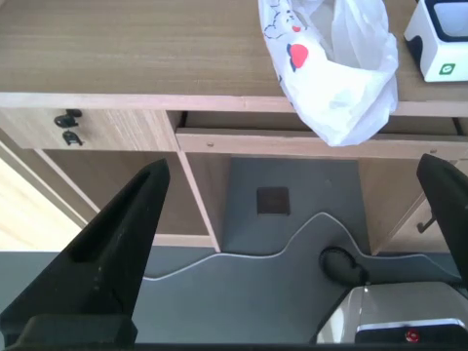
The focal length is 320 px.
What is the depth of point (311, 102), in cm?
35.4
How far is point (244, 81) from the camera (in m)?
0.453
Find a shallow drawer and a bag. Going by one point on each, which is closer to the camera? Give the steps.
Shallow drawer: pixel (111, 130), depth ≈ 52.2 cm
Bag: pixel (315, 58), depth ≈ 32.5 cm
Compare the depths: 32.5 < 52.2
Closer to the camera: bag
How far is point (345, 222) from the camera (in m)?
1.086
